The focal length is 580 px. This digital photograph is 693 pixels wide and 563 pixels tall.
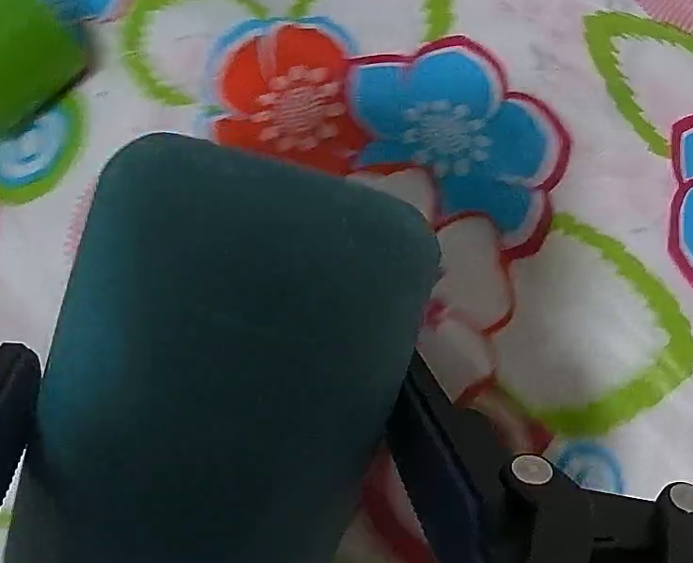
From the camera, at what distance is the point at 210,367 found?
3.25 inches

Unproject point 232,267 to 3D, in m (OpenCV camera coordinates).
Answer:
(-0.016, -0.002, 0.083)

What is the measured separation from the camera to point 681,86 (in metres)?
0.174

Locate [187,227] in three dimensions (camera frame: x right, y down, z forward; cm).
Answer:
(-2.3, -0.8, 8.3)

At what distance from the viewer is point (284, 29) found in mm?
192

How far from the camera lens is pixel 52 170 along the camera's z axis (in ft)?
0.603

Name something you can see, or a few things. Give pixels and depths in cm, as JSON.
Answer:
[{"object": "floral tablecloth", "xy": [635, 123], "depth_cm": 17.1}, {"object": "dark teal cup", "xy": [221, 396], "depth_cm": 8.3}]

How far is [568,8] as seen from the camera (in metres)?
0.187

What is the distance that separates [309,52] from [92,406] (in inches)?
5.79

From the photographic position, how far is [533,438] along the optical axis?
0.483ft

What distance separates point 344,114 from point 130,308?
0.118 metres

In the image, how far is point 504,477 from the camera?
0.082 m

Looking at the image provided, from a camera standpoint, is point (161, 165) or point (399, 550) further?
point (399, 550)

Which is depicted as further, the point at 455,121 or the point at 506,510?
the point at 455,121

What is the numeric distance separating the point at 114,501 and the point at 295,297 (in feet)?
0.142

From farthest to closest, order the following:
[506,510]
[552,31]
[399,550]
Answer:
[552,31] → [399,550] → [506,510]

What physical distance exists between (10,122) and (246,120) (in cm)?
8.8

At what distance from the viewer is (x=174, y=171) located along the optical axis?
8.5 cm
